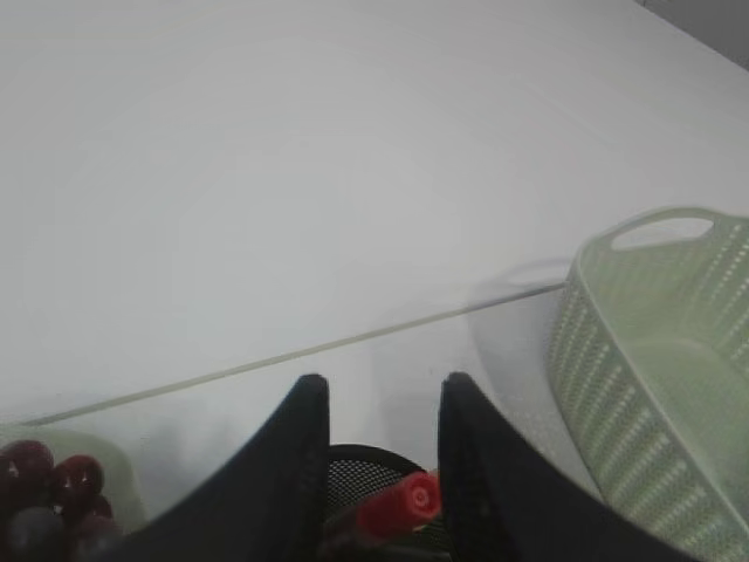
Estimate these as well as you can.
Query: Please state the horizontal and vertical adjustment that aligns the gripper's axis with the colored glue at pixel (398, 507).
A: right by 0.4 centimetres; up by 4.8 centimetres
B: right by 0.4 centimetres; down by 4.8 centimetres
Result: B
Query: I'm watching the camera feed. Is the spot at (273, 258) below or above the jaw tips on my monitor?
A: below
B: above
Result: B
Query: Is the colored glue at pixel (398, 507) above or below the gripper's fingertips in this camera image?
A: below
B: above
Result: A
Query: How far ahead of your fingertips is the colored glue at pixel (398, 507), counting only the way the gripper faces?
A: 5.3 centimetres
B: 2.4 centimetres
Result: B
